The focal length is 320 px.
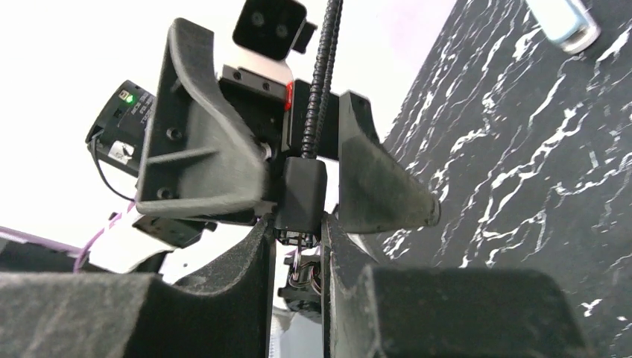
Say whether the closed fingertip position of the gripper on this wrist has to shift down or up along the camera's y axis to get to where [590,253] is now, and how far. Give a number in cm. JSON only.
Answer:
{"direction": "down", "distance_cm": 4.1}

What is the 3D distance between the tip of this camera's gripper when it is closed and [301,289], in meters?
0.313

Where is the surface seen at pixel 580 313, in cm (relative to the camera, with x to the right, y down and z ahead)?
(2.5, 1.3, 3.0)

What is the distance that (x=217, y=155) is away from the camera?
12.9cm

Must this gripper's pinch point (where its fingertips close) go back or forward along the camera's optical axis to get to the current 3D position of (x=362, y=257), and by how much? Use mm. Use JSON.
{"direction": "back", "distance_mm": 58}

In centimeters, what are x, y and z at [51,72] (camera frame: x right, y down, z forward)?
(-50.5, -20.8, 60.7)

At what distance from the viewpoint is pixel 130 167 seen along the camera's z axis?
0.789ft

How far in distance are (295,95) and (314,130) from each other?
3.06 inches

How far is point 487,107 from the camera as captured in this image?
44.0 centimetres

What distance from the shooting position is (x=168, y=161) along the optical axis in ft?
0.487

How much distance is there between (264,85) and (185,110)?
62mm

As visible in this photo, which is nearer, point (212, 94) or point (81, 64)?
point (212, 94)

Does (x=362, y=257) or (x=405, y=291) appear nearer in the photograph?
(x=405, y=291)

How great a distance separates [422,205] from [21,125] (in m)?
0.800

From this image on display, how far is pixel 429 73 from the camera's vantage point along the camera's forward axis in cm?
62.7

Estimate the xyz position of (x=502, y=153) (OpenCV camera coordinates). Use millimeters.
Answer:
(222, -35, 383)

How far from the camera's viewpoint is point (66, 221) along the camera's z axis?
703mm

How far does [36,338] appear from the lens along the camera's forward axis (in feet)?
0.096

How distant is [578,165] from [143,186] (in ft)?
1.160

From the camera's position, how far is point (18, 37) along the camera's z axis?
58.3cm

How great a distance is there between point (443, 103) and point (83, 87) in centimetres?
67.6

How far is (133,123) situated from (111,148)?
26mm

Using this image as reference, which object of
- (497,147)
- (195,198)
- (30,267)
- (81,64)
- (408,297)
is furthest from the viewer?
(30,267)

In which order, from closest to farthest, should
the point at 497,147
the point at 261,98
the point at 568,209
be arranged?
the point at 261,98
the point at 568,209
the point at 497,147

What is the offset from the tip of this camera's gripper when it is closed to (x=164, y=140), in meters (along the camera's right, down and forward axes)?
(-0.065, -0.038, 0.005)

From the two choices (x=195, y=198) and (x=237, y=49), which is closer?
(x=195, y=198)

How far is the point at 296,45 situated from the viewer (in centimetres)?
22.8
